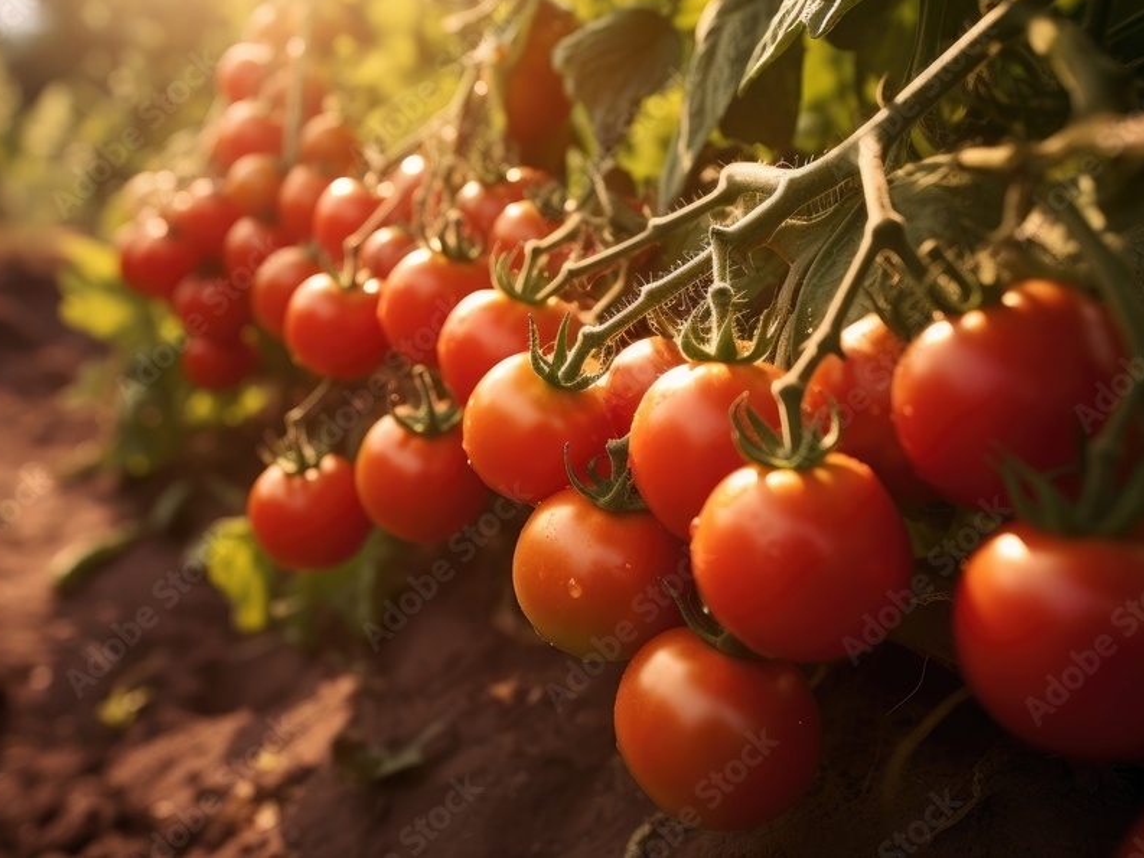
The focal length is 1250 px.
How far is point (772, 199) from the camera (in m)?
0.256
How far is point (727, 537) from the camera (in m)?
0.223
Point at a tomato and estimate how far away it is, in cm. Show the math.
Position in the image: (1007, 390)
Endpoints: (909, 459), (1108, 317)
Span in the image = √((1108 − 909)² + (459 − 317)²) = 244 px
Physical span ≈ 4.2 cm
Depth = focal length × physical span / span in the image = 1250 × 4.2 / 244 = 21.5 cm
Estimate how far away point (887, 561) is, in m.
0.222
